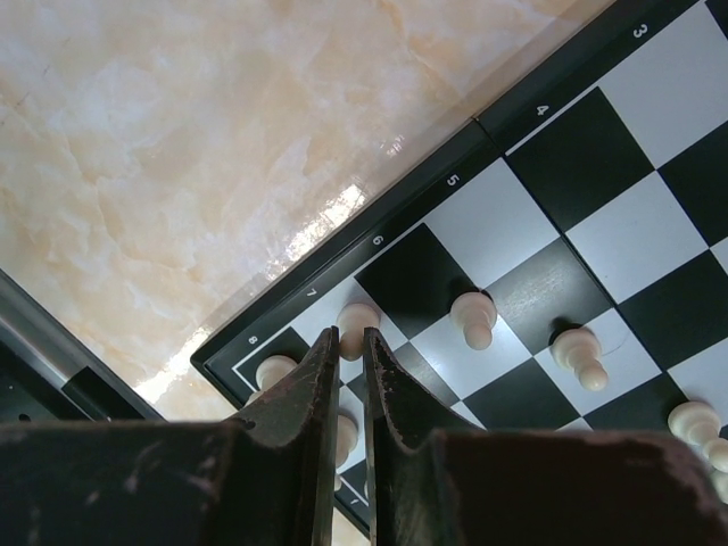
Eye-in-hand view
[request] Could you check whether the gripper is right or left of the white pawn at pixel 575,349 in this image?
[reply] Left
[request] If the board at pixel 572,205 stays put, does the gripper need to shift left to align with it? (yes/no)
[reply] No
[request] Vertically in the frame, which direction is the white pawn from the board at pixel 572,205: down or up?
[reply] Down
